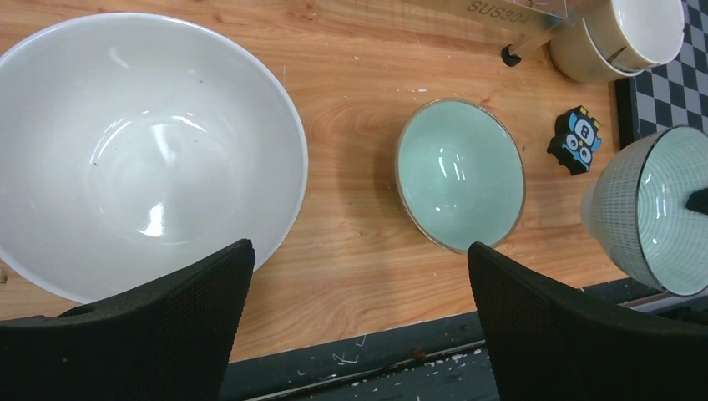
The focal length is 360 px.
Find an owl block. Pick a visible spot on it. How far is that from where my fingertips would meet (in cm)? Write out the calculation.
Where the fingertips would meet: at (358, 249), depth ≈ 14.9 cm
Owl block: at (576, 141), depth ≈ 39.3 cm
Ahead = object depth − fingertip depth = 39.3 − 14.9 = 24.4 cm
Right of the fingertips ≈ 23.8 cm
Down from the fingertips ≈ -8.7 cm
Total distance = √(ahead² + right² + down²) = √(24.4² + 23.8² + (-8.7)²) = 35.2 cm
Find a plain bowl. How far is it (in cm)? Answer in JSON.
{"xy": [154, 150], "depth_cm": 23.9}
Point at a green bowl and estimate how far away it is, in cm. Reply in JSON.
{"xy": [461, 183], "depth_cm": 29.1}
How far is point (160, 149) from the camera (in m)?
0.241
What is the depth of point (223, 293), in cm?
11.9
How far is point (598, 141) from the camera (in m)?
0.407
